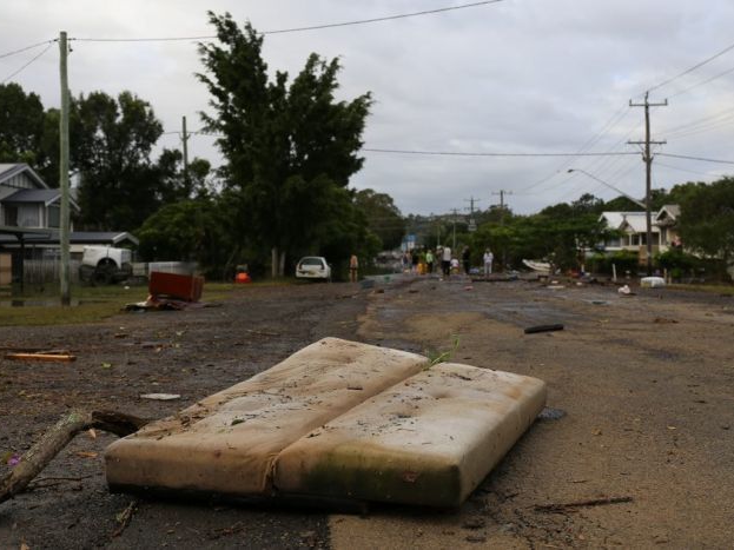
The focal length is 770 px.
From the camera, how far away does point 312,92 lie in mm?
43640

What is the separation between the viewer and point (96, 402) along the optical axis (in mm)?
7272

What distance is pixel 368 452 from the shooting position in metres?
3.97

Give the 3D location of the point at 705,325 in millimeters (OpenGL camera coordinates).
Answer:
(6330, -948, -14534)

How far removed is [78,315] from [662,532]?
1748cm

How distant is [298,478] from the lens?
400 centimetres

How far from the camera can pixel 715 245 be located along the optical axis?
3859 cm

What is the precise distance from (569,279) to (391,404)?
37660 mm

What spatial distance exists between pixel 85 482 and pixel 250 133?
129ft

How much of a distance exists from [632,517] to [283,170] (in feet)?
132

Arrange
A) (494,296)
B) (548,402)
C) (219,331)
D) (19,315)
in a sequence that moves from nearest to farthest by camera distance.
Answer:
(548,402) → (219,331) → (19,315) → (494,296)

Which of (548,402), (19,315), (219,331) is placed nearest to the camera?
(548,402)

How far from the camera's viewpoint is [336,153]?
44.4 metres

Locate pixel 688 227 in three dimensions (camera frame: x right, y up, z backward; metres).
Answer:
(16.82, 2.46, -40.59)

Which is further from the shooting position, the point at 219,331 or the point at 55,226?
the point at 55,226

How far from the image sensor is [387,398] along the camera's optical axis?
209 inches

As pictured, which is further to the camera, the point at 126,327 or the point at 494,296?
the point at 494,296

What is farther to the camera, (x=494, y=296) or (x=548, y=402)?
(x=494, y=296)

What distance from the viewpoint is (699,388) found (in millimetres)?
7807

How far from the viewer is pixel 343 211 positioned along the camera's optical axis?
158 feet

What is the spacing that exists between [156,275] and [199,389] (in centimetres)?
1354

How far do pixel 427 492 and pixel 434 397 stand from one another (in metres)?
1.53

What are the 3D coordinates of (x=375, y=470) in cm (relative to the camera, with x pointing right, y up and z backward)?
(4, -99, -393)
